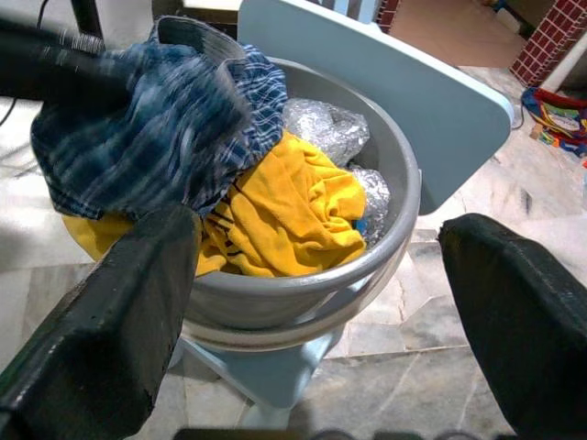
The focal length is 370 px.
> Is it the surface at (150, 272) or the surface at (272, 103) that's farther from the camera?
Farther: the surface at (272, 103)
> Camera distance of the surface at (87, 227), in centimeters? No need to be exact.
Roughly 29 centimeters from the viewpoint.
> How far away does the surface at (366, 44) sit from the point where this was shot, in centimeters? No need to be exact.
44 centimeters, roughly.
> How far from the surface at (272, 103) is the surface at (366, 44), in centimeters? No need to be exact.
roughly 15 centimeters
